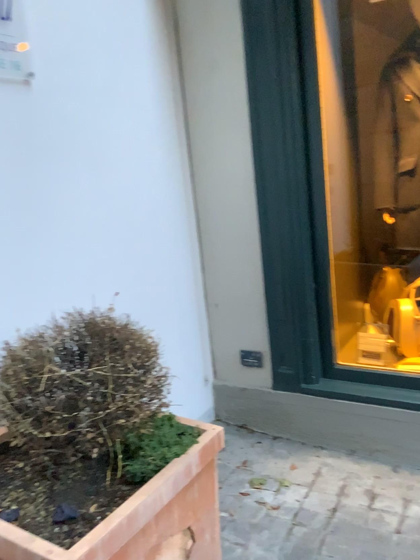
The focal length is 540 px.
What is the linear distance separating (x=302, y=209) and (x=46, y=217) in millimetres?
1040

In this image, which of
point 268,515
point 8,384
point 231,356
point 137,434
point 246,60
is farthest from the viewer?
point 231,356

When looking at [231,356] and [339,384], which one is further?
[231,356]

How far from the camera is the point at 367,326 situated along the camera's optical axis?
2.69m

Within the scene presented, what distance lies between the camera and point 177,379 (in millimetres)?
2417

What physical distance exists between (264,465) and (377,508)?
1.61 feet

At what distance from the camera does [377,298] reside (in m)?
2.69

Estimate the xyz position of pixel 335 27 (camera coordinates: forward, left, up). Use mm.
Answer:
(3495, -827, 1671)

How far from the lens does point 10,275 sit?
5.35 ft

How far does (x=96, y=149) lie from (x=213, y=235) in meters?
0.72

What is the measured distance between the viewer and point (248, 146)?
7.40 feet

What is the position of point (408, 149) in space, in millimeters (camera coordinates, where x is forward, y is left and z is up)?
(2416, -905, 598)

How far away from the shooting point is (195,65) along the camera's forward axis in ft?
7.44

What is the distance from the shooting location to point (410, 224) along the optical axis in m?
2.46

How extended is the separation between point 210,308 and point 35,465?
1.30 meters

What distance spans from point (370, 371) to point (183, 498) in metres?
1.19

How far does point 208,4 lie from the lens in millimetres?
2201

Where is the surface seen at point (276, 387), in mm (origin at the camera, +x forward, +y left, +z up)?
(2426, -302, -483)

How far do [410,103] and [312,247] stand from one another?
82 centimetres

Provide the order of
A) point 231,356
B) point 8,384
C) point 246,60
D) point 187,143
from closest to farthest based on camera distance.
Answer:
point 8,384
point 246,60
point 187,143
point 231,356

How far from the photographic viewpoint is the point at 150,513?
1.13 m

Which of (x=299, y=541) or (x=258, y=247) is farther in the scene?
(x=258, y=247)
